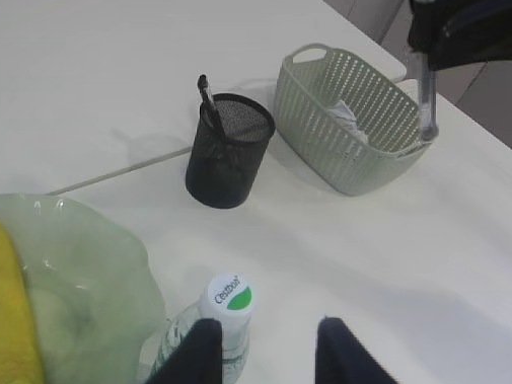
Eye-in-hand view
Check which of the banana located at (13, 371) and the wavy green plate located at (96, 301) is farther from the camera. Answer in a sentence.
Comparing how far the banana located at (13, 371) and the wavy green plate located at (96, 301) are from the camera, the farther is the wavy green plate.
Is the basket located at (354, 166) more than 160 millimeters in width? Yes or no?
yes
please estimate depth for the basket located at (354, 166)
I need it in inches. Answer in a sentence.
The camera is separated from the basket located at (354, 166) by 24.5 inches.
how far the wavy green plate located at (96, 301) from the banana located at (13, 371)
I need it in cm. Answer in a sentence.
The vector from the wavy green plate located at (96, 301) to the banana located at (13, 371) has a length of 10.1 centimeters.
